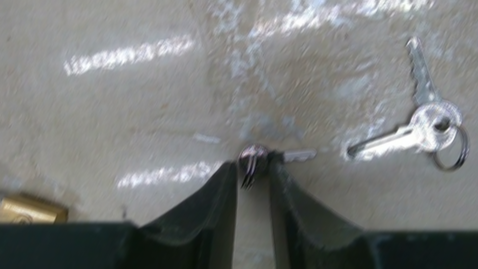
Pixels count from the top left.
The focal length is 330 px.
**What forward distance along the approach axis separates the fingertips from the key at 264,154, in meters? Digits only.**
0.006

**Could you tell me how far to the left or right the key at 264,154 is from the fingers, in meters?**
right: 0.005

